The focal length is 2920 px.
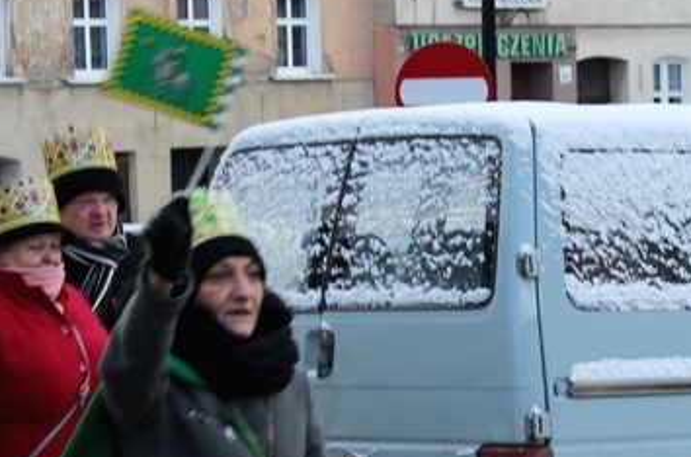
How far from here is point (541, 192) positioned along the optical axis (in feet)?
32.5

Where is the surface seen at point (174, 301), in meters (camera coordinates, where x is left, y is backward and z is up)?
(0.33, -5.56, -0.14)

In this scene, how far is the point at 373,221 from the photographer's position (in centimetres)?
1028

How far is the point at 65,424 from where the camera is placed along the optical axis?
7675 mm

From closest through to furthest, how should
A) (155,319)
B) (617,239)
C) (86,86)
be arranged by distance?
(155,319) < (617,239) < (86,86)

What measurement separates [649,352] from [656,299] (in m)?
0.20

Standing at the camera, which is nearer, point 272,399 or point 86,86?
point 272,399

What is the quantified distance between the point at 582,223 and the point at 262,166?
137cm

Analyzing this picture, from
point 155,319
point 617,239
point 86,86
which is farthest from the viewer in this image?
point 86,86

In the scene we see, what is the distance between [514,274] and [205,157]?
2728 millimetres

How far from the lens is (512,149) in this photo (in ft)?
32.6

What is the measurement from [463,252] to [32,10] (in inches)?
1417

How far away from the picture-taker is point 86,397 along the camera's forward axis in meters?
7.75

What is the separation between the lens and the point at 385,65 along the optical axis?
48.9m

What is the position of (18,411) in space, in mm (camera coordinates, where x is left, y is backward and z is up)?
(855, -7623, -477)

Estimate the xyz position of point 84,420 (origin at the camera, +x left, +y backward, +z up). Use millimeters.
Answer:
(521, -5823, -384)

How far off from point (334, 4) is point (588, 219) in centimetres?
3890

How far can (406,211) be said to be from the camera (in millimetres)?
10207

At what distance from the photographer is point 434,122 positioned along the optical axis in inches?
400

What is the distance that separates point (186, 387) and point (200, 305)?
16cm

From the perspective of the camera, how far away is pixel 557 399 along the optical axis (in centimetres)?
979

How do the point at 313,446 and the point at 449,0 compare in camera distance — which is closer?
the point at 313,446

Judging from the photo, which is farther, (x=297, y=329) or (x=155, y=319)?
(x=297, y=329)
